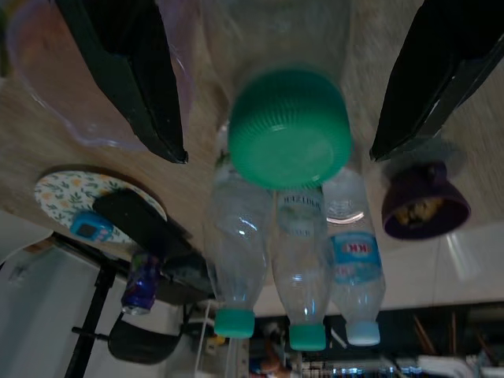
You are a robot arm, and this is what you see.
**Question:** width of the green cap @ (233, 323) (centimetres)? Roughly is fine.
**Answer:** roughly 2 cm

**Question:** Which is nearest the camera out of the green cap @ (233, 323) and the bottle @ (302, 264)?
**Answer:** The green cap is closer.

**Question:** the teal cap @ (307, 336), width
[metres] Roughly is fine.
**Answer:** Best guess: 0.02 m.

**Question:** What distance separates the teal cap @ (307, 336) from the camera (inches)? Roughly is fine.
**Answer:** Looks like 10 in.

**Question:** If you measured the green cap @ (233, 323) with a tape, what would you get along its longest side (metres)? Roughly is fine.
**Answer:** Maybe 0.03 m.

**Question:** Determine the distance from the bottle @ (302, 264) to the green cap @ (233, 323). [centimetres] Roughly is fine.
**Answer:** 8 cm or so.

